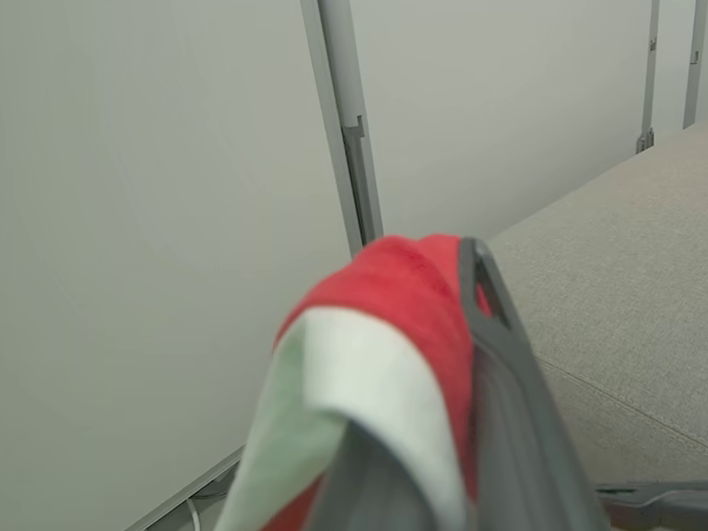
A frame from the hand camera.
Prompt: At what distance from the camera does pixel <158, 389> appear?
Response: roughly 69.9 cm

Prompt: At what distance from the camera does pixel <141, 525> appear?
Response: roughly 74.2 cm

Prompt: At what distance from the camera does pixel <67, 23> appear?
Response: roughly 52.3 cm

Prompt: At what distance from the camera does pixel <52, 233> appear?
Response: roughly 57.7 cm

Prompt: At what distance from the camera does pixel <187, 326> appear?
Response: roughly 69.6 cm

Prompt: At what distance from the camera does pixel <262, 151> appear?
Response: roughly 68.1 cm

